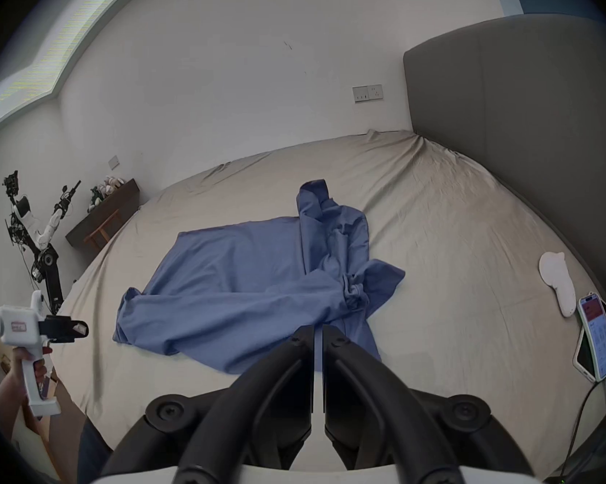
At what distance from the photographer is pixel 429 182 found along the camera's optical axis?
490 millimetres

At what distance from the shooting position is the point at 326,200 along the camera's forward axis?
1.543ft

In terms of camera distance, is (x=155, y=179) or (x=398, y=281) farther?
(x=155, y=179)

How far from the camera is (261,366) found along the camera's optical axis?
0.229 ft

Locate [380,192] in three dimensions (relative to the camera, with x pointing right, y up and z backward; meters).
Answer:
(0.200, 0.130, -0.503)

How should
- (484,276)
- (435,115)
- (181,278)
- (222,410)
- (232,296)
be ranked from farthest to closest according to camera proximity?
(435,115) > (181,278) > (232,296) > (484,276) > (222,410)

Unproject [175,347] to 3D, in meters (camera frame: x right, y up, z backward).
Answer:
(-0.223, -0.180, -0.283)

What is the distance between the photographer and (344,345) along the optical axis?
8.2 cm

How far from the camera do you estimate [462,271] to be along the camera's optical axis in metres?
0.26

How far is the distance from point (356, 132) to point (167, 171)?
57.41 inches

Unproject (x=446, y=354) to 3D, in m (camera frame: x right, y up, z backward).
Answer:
(0.168, -0.135, -0.182)

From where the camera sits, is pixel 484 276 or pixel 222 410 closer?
pixel 222 410

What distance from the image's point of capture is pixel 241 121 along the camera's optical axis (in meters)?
1.15

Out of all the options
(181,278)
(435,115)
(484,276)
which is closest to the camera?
(484,276)

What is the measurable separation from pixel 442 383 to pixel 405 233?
27.3 cm

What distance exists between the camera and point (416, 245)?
331 millimetres

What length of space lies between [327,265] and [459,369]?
10.11 inches

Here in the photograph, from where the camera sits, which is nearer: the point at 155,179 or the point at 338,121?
the point at 338,121

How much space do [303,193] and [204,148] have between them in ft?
3.96

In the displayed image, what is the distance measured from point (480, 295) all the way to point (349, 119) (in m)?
1.19

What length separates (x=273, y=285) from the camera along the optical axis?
1.141ft

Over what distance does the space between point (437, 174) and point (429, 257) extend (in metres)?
0.37

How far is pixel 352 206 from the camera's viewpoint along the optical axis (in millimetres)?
484
